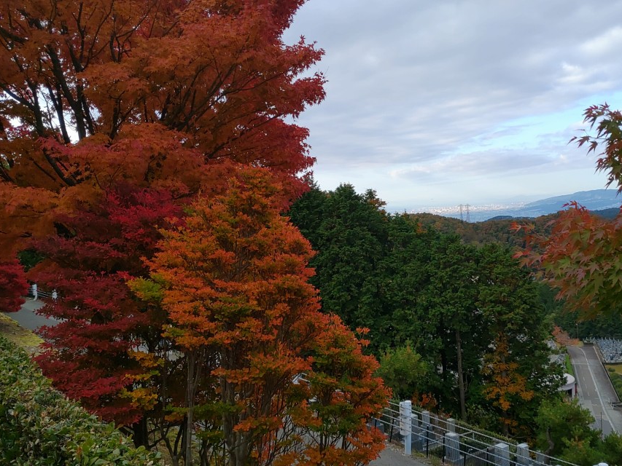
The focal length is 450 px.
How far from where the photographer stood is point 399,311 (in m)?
20.5

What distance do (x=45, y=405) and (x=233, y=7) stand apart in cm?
624

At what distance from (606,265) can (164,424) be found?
6.51 m

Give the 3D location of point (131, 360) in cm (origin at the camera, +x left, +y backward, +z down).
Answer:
(232, -635, 168)

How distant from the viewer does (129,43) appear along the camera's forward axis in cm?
762

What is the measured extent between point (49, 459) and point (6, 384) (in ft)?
5.09

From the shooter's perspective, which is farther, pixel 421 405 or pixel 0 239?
pixel 421 405

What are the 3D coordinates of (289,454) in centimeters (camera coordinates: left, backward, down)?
(27, -649, 314)

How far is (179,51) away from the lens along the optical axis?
6085 mm

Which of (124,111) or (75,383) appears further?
(124,111)

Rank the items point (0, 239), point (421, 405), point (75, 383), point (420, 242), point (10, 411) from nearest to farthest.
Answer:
point (10, 411)
point (75, 383)
point (0, 239)
point (421, 405)
point (420, 242)

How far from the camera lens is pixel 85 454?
3178 millimetres

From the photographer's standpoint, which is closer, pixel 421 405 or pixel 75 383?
pixel 75 383

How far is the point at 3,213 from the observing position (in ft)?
19.4

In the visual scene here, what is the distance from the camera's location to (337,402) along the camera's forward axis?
639 cm

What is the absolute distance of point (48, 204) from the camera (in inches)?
234

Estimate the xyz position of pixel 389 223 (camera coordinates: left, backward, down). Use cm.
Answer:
(-432, -2408, -53)

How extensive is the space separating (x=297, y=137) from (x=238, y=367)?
13.2ft

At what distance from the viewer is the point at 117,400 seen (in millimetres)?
5963

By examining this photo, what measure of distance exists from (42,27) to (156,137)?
9.47 ft

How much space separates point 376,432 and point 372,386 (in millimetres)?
877

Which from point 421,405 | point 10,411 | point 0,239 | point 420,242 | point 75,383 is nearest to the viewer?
point 10,411

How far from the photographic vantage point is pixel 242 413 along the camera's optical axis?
20.1ft
